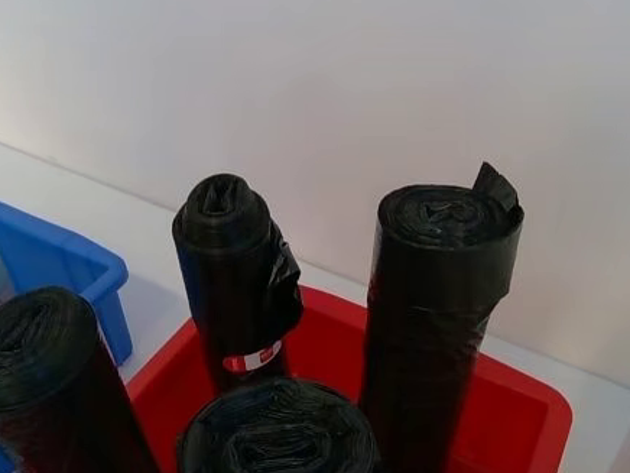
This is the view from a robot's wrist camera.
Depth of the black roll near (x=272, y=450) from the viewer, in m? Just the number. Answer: 0.128
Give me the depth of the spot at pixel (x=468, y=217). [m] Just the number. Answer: 0.195
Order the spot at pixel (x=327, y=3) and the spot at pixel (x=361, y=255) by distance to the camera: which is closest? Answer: spot at pixel (x=327, y=3)
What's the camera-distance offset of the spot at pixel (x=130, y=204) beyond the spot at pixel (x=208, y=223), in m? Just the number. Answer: 0.276
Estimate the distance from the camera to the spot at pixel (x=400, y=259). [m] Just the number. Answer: 0.192
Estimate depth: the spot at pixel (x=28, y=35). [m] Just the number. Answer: 0.437
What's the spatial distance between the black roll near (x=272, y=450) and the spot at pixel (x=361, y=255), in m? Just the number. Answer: 0.266
